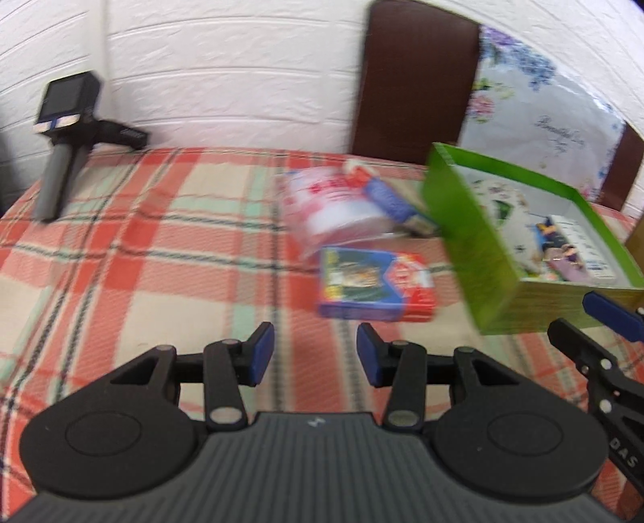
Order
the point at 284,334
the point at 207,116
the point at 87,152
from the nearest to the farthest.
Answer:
the point at 284,334 < the point at 87,152 < the point at 207,116

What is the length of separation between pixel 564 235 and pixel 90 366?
499 mm

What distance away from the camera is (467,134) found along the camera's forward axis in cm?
40.0

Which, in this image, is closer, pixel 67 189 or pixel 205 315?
pixel 205 315

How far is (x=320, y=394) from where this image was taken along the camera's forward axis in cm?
16.7

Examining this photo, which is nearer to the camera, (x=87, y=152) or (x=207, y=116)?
(x=87, y=152)

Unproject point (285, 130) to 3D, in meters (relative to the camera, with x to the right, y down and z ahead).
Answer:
(-0.045, -0.195, 0.412)

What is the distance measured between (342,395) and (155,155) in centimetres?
38.8

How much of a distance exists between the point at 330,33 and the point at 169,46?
225 millimetres

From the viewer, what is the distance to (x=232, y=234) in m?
0.260

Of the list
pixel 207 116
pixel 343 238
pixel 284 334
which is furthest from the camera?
pixel 207 116

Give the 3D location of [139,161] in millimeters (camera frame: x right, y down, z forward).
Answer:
(-243, -140, 343)

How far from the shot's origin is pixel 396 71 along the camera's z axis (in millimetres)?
341

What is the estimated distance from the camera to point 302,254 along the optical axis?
25.1cm

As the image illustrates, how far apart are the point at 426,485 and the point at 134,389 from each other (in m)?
0.070

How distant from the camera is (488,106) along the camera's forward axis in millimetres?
363

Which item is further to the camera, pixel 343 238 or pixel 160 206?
pixel 160 206

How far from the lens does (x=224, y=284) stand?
218 millimetres

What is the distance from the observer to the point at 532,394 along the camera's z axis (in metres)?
0.056

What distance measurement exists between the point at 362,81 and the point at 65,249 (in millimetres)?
416

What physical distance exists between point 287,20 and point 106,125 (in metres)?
0.271

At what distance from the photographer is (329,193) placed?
0.267 metres

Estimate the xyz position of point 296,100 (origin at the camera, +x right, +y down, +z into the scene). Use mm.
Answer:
(-28, -231, 381)
